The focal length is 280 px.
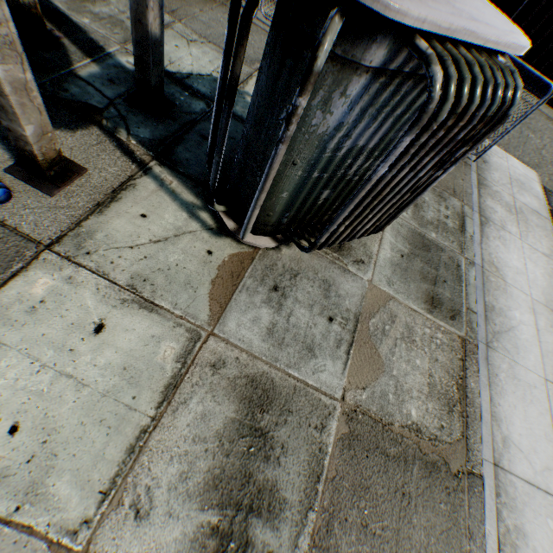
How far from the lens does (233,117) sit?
5.37 metres

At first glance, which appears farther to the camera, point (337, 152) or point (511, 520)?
point (511, 520)

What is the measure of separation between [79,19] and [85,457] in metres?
7.18

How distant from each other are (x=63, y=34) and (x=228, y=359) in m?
6.27

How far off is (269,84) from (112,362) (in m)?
3.13

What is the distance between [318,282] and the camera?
14.0 ft

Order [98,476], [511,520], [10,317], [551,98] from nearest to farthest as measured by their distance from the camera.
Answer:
[98,476], [10,317], [511,520], [551,98]

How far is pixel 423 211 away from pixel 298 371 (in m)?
4.82

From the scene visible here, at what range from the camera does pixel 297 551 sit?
271cm

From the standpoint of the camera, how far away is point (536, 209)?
828cm

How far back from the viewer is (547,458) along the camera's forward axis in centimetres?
425

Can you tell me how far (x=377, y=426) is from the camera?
11.7ft

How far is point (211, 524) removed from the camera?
2.58 m

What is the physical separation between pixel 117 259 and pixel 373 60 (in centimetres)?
331

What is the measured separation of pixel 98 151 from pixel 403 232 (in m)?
5.46

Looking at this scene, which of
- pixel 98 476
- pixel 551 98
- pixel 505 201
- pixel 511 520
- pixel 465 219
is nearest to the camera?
pixel 98 476

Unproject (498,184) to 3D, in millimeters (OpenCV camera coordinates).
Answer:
(6582, -2722, 8180)

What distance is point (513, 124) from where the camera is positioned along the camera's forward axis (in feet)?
23.8

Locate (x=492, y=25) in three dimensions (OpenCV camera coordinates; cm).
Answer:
(198, -230, 254)

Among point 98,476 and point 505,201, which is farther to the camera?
point 505,201

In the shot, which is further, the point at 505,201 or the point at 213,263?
the point at 505,201

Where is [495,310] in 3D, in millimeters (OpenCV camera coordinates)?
(4317, 673, 5449)

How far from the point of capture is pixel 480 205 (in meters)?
7.21
